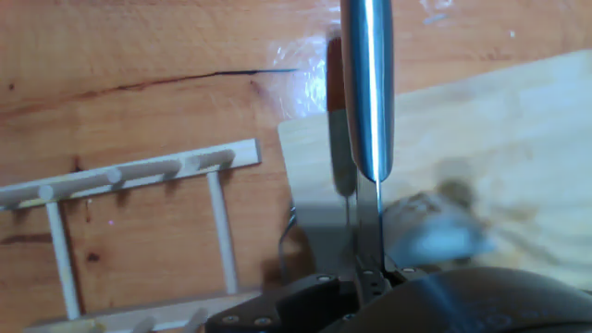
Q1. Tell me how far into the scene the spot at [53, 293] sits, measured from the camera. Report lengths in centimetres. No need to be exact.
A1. It's roughly 33 cm from the lens.

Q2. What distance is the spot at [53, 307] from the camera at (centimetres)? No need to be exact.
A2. Close to 33 cm.

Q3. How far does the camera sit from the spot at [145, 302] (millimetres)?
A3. 335 mm.

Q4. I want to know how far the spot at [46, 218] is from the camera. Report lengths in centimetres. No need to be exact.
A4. Its depth is about 34 cm.

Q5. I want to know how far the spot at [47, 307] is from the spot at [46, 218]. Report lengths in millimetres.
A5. My estimate is 70 mm.

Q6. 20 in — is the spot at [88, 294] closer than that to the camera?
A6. Yes

